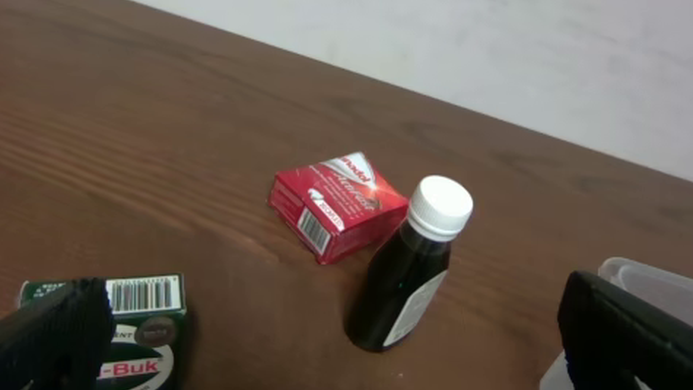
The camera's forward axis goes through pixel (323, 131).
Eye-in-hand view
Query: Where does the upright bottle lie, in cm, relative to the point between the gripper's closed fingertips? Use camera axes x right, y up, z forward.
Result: [4.7, -4.1, 16.0]
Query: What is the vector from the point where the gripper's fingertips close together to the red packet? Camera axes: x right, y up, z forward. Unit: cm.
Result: [1.1, -1.8, 23.8]
